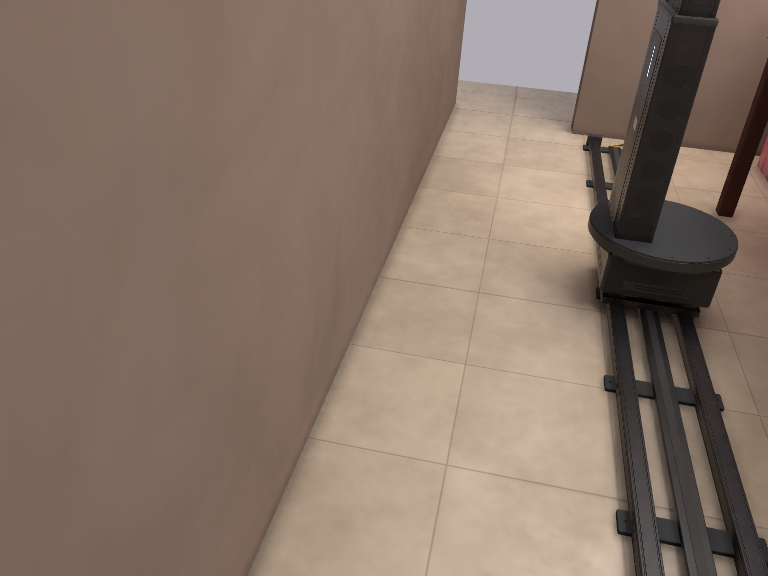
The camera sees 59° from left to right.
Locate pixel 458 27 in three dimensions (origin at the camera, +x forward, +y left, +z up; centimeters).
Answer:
(339.6, -37.5, 131.0)

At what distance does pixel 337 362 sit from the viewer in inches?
70.21

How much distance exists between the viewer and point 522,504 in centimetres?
145.6

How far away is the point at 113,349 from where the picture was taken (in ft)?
2.254

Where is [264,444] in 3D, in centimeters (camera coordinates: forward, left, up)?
(125.4, 22.2, -29.0)

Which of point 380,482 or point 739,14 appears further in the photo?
point 739,14

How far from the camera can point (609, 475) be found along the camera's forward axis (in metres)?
1.539

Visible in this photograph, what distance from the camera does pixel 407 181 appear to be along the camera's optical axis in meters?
2.509

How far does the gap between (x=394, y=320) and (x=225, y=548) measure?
0.994m

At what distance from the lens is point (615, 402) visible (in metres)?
1.753

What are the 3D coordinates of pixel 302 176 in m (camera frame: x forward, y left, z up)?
(1.224, 0.148, 0.202)

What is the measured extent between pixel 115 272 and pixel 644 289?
1.711m

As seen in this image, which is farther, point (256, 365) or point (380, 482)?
point (380, 482)

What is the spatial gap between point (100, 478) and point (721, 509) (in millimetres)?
1311

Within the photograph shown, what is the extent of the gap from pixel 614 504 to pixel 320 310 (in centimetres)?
77.0

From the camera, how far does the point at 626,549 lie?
1372mm

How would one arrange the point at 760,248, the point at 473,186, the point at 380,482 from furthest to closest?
the point at 473,186 → the point at 760,248 → the point at 380,482

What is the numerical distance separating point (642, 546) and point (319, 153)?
0.999 m

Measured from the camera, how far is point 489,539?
1.376 metres

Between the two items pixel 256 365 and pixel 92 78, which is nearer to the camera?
pixel 92 78

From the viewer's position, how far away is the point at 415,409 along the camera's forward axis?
1.692m

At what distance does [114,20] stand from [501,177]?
2516 mm

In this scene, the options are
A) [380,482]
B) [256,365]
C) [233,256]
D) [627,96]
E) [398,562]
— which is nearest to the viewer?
[233,256]
